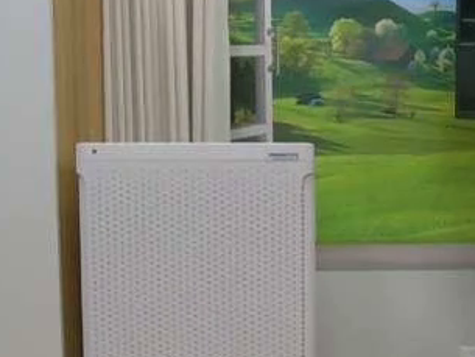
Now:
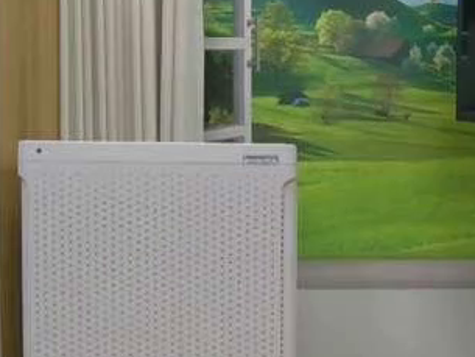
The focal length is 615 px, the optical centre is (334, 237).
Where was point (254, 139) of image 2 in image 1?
[276, 137]
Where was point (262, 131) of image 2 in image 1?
[282, 129]
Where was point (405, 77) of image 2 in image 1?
[411, 78]
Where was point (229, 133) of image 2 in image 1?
[253, 131]
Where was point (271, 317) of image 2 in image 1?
[294, 292]
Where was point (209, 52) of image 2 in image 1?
[234, 58]
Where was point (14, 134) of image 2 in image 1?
[71, 138]
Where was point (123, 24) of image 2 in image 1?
[158, 36]
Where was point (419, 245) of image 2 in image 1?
[425, 230]
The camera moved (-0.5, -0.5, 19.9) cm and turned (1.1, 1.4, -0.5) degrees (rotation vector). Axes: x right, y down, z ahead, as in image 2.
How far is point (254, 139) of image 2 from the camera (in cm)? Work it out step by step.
Match in image 1: (276, 137)
Lens distortion: small
With the camera's turn undone = (276, 137) rotated by (-1.1, -1.4, 0.5) degrees = (262, 148)
Parallax in y = 148 - 139 = 9 px, too small to triangulate
Depth by eye ≈ 177.1 cm
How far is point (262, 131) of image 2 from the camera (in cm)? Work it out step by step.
Match in image 1: (282, 129)
Lens distortion: small
With the camera's turn undone = (282, 129) rotated by (-1.1, -1.4, 0.5) degrees = (268, 140)
Parallax in y = 140 - 131 = 9 px, too small to triangulate
Depth by eye ≈ 177.0 cm
